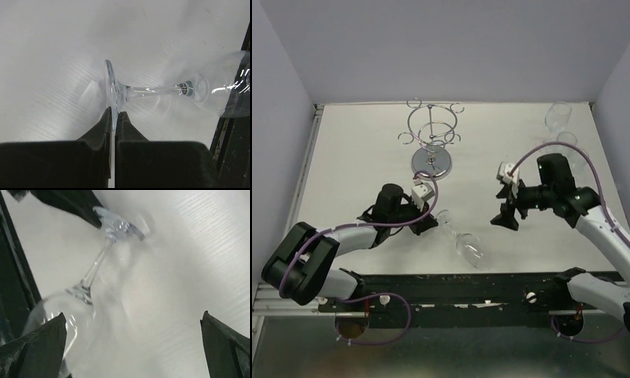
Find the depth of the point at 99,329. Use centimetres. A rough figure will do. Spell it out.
thirty-five centimetres
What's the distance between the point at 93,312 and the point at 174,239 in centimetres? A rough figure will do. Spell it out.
fourteen centimetres
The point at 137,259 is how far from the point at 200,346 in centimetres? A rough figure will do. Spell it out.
thirteen centimetres
